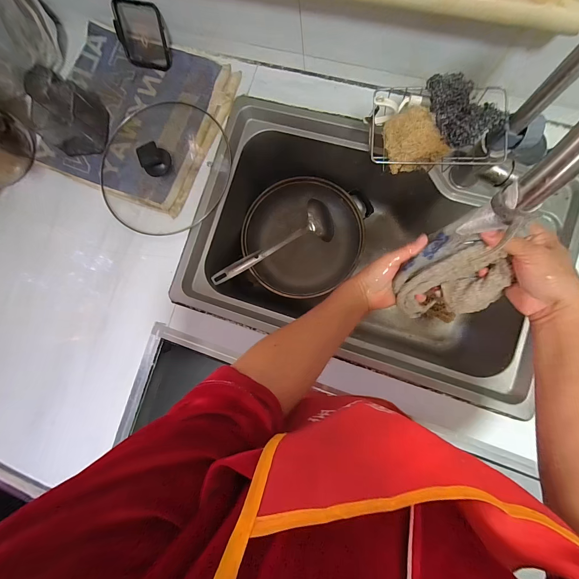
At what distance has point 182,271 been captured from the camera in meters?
0.584

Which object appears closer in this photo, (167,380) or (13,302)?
(167,380)

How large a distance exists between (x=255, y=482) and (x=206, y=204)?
541 mm

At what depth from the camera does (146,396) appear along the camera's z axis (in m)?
0.582

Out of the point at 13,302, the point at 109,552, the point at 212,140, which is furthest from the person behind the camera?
the point at 13,302

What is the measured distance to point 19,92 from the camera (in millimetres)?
612

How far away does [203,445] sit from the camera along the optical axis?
217mm

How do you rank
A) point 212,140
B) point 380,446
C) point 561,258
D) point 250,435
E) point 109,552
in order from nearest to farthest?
point 109,552 < point 380,446 < point 250,435 < point 561,258 < point 212,140

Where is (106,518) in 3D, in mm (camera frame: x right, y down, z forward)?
(-94, 118, 147)

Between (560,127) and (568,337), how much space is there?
46.2cm

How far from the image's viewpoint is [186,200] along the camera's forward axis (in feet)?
1.952

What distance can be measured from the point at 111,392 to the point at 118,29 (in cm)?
76.8

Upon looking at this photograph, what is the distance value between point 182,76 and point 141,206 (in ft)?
0.957

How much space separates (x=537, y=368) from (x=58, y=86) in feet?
3.259

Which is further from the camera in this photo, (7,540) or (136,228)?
(136,228)

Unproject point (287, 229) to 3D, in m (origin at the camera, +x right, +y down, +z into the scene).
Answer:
(-0.006, -0.166, 0.793)

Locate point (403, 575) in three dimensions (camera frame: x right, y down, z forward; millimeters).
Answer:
(63, 156, 156)

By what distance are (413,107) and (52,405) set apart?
884mm

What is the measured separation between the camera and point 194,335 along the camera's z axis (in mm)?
633

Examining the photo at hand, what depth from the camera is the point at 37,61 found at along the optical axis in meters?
0.607

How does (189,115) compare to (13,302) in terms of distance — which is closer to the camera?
(189,115)

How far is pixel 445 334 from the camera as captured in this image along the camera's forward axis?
698 mm

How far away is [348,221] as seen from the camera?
0.752m
